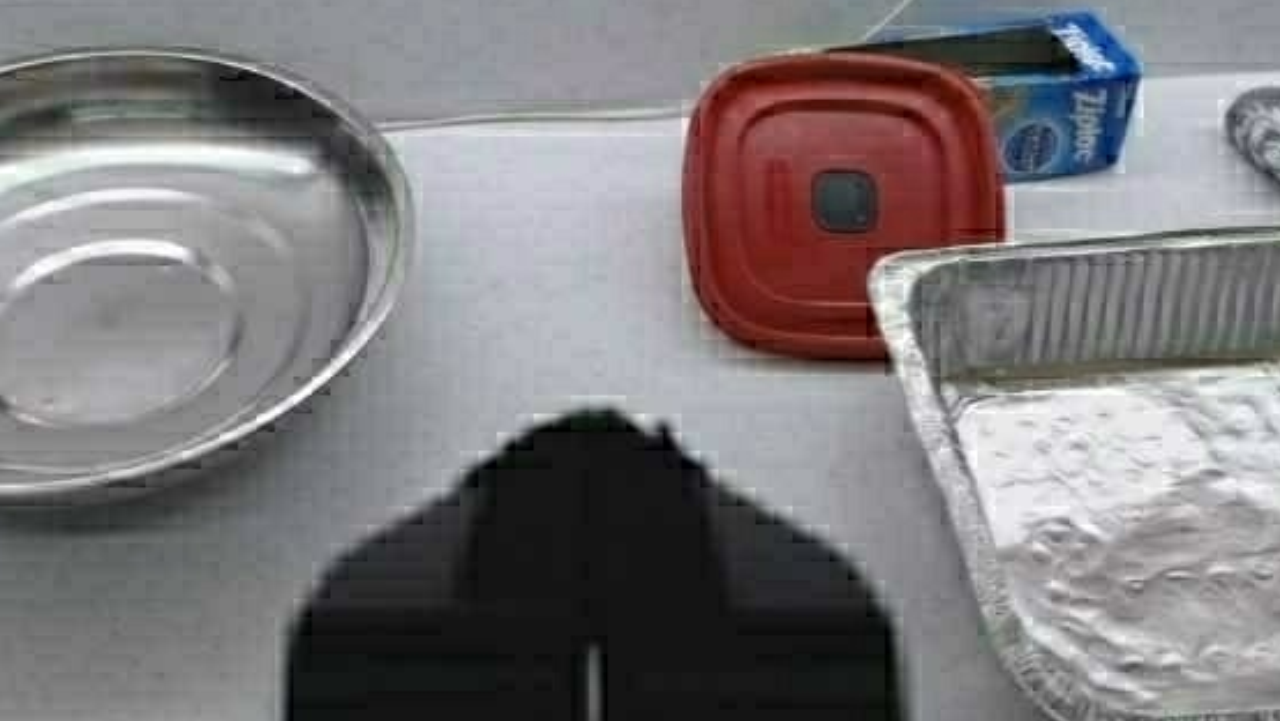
Would cropping away the right half of the photo leave the foil tray at (1128, 403) in it? -> no
Is the foil tray at (1128, 403) neither right of the centre nor in the exact middle of the photo? -> no
